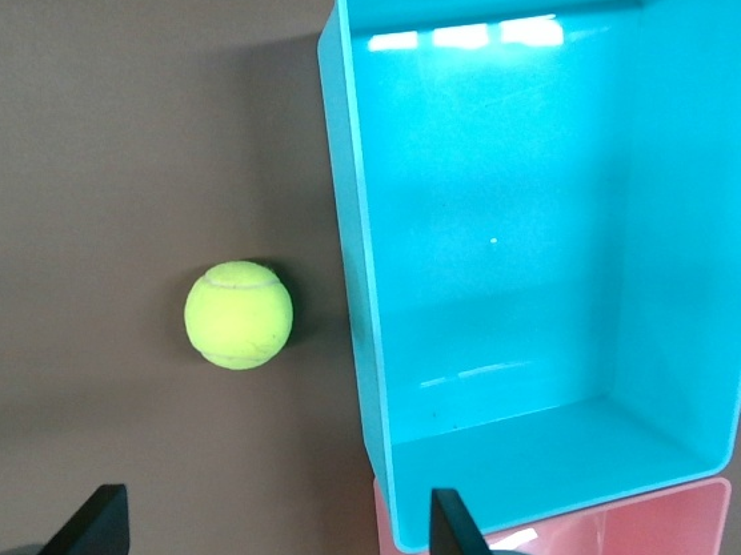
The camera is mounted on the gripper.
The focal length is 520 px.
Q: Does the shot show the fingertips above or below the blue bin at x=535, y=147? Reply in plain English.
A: In the shot, the fingertips are below the blue bin at x=535, y=147.
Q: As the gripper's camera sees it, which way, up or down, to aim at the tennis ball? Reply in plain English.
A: Should be up.
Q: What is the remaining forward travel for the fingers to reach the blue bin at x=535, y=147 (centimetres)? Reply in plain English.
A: 20.6 cm ahead.
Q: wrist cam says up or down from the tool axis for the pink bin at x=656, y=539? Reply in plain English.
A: Nudge it down.
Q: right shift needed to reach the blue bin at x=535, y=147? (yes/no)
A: yes
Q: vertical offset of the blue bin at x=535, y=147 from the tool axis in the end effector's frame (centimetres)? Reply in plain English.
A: Shift 15.1 cm up.
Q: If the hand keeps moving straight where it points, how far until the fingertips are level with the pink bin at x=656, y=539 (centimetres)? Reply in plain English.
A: About 24.1 cm, forward only.
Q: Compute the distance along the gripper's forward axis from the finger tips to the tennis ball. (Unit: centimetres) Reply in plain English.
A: About 13.7 cm along the axis.
